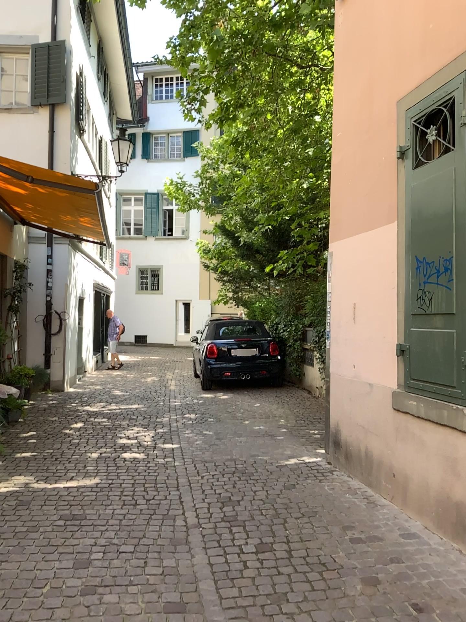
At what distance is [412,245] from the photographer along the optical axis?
12.1 ft

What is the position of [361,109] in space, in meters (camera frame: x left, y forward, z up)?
(-1.13, 4.61, 1.77)

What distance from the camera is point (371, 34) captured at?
452 centimetres

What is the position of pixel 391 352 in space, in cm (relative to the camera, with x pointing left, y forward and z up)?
(-122, 405, -34)

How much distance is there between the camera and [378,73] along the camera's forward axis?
14.2 feet

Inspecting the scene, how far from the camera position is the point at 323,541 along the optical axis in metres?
3.31

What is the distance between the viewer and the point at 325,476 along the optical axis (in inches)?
182

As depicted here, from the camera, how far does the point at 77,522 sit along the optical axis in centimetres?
353

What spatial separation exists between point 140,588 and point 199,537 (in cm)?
70

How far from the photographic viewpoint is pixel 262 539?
3355 mm

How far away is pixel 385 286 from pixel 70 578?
117 inches

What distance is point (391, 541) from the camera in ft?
10.7

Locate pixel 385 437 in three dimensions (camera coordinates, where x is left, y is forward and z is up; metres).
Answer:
(-1.20, 4.09, -1.01)

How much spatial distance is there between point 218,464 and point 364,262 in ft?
7.62

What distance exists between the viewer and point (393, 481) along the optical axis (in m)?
3.95

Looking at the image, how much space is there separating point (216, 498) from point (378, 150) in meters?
3.11

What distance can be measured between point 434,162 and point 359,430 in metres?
2.31

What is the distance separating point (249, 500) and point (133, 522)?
941mm
